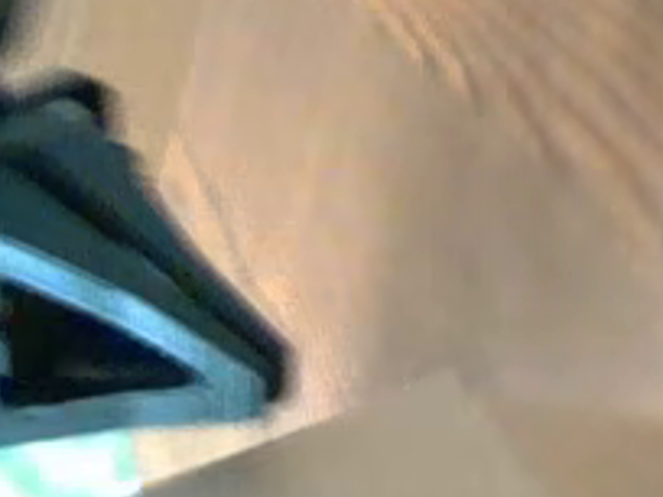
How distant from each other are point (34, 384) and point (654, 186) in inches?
8.07

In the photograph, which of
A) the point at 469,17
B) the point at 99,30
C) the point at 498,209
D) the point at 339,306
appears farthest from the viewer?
the point at 99,30

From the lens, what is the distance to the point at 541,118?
1.368 feet

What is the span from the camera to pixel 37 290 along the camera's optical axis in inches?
9.41

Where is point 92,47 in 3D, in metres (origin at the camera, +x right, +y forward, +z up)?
(-0.193, 0.938, 0.166)

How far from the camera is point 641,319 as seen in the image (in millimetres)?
339

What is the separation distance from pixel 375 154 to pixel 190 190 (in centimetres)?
35.6

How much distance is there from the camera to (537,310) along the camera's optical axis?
0.40 m

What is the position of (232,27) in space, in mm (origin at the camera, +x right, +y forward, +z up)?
(-71, 849, 169)

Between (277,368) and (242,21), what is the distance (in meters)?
0.62

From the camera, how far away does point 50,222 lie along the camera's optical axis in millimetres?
239

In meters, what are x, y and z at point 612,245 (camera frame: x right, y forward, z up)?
(0.099, 0.361, 0.001)

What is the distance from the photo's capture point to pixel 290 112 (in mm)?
692

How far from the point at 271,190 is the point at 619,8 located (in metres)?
0.36

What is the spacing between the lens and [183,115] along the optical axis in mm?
948

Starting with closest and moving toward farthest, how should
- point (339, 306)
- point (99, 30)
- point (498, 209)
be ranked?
point (498, 209) → point (339, 306) → point (99, 30)

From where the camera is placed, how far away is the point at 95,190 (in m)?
0.25

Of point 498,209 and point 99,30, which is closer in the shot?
point 498,209

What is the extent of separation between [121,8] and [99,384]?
2.401 feet

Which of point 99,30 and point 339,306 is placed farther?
point 99,30

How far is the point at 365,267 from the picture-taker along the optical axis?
1.801 feet

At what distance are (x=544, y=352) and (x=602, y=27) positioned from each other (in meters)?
0.12
